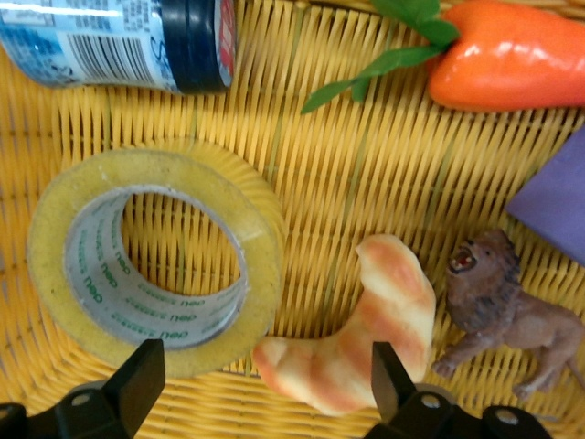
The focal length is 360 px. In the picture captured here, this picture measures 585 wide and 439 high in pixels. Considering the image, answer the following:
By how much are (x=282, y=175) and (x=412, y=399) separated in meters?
0.121

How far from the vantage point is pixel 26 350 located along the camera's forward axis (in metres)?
0.203

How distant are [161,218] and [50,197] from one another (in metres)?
0.062

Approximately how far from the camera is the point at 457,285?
6.99 inches

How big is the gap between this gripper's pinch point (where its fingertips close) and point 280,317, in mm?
55

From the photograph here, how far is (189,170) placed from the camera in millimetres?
140

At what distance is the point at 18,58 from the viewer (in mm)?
129

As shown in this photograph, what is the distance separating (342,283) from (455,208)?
0.249ft

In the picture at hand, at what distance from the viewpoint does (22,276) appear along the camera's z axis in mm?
193

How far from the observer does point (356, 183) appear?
19.0 centimetres

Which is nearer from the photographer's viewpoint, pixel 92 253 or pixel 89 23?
pixel 89 23

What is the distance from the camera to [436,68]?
14.4 cm

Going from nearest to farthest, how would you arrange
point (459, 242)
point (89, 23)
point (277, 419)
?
point (89, 23)
point (459, 242)
point (277, 419)

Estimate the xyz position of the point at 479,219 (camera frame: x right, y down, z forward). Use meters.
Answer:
(0.101, 0.000, 0.192)

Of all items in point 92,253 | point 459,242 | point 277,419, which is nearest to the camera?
point 92,253

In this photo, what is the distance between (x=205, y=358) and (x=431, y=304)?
0.117 meters

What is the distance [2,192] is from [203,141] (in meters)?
0.100

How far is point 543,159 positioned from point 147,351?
0.206 meters

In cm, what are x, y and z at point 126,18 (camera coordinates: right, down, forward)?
(-5.8, -7.0, 12.2)

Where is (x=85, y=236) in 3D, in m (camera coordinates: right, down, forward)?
(-0.097, 0.007, 0.163)

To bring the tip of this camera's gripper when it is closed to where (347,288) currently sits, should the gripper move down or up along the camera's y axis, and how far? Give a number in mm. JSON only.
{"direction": "up", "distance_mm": 20}

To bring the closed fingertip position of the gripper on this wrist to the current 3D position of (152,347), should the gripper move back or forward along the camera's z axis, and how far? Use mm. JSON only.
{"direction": "back", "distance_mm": 25}

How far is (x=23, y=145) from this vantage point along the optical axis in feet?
0.571

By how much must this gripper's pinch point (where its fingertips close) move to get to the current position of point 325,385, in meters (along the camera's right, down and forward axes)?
(0.028, 0.031, 0.030)

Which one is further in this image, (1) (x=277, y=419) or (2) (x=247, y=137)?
(1) (x=277, y=419)

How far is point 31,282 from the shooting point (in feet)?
0.652

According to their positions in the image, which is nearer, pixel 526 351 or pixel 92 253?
pixel 92 253
